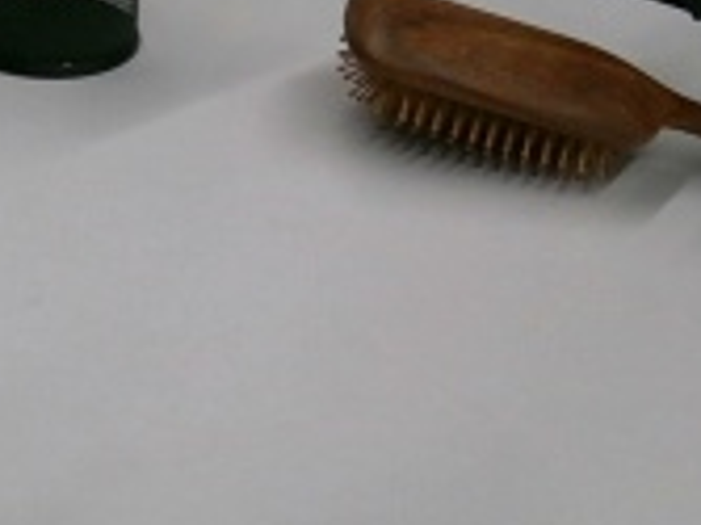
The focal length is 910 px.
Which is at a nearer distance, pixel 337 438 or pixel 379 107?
pixel 337 438

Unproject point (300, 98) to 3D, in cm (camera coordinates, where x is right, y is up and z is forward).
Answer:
(-2.3, 7.2, 40.1)

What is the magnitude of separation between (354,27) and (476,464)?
0.179 meters

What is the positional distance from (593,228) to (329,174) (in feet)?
0.339

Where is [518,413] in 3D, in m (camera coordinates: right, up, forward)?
(0.047, -0.043, 0.268)

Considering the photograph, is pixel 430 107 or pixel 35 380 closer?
pixel 35 380

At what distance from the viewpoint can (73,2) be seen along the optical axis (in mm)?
361

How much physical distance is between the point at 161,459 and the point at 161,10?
28.9cm

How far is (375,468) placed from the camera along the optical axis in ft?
0.789

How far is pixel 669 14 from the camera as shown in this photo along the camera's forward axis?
1.892 feet

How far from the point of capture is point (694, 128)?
1.284ft

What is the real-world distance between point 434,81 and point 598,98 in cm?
6.7

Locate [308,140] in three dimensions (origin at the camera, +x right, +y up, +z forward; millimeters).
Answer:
(-18, 50, 372)

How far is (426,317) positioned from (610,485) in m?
0.076

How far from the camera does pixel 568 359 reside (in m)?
0.292

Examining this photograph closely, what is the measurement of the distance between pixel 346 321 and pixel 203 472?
0.250 feet

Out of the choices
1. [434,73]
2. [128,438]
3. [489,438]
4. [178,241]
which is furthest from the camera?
[434,73]

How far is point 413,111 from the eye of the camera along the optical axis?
353 mm

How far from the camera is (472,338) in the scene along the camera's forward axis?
29.2 centimetres

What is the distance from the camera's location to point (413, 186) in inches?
14.13

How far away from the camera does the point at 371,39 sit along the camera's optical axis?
1.131 ft

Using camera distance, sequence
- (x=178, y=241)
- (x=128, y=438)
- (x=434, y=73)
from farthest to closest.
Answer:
(x=434, y=73), (x=178, y=241), (x=128, y=438)

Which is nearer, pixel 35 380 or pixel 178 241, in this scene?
pixel 35 380
